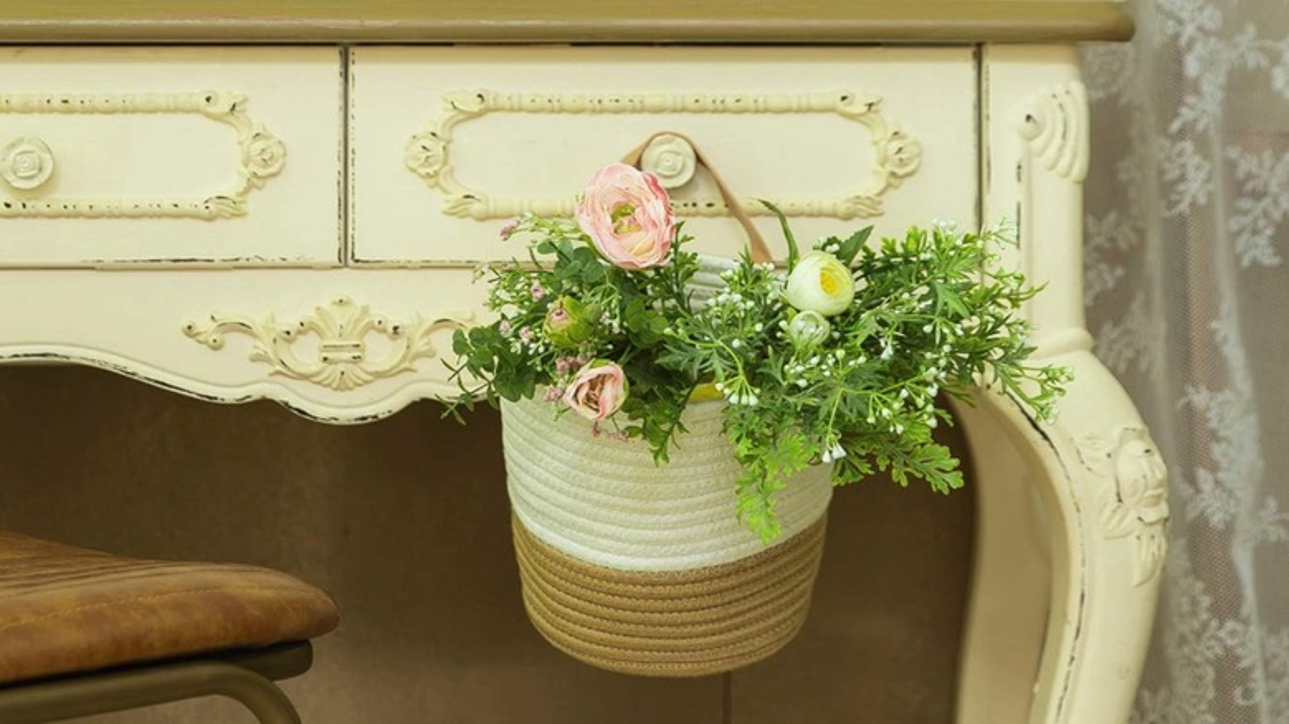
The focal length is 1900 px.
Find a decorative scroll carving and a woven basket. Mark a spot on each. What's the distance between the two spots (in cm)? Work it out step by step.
Decorative scroll carving: at (488, 101), depth ~ 120.7 cm
Woven basket: at (655, 546), depth ~ 114.1 cm
Gap across the image ~ 29.5 cm
Depth gap = 120.7 - 114.1 = 6.6 cm
Distance = sqrt(gap across the image**2 + depth gap**2) = sqrt(29.5**2 + 6.6**2) = 30.2 cm
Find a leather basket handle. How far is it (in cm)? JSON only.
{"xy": [721, 185], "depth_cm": 118.6}
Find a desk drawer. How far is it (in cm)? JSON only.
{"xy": [623, 98], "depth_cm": 120.8}
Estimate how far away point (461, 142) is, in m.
1.21
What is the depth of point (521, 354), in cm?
110.7
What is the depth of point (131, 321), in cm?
121.1
